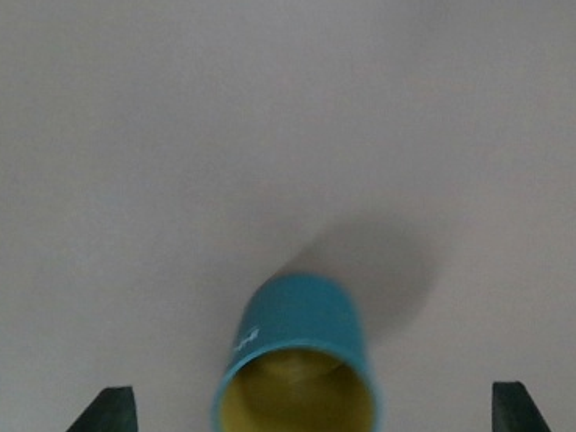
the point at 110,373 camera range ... 40 centimetres
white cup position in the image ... not found
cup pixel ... 297,384
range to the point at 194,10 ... 34 centimetres
